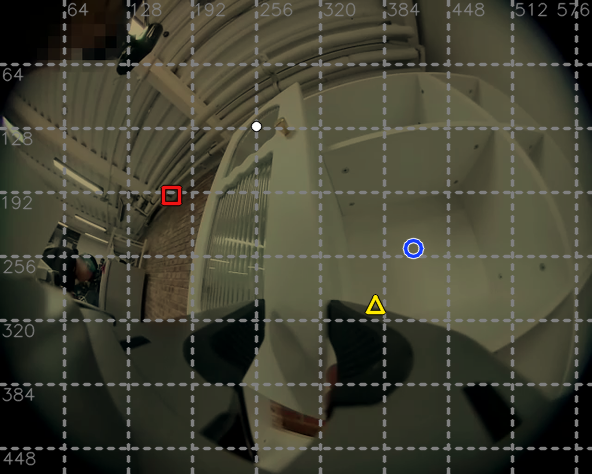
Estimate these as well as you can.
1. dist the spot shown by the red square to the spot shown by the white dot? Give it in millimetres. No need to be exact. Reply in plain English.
About 2102 mm apart.
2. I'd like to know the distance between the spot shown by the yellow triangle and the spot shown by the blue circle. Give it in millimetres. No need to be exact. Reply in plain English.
Straight line: 172 mm.
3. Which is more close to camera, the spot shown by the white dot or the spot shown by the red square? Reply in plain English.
Pretty sure it's the spot shown by the white dot.
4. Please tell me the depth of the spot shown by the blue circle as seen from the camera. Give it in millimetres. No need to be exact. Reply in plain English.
Somewhere near 299 mm.
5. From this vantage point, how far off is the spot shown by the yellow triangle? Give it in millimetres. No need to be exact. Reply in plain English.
Depth: 298 mm.
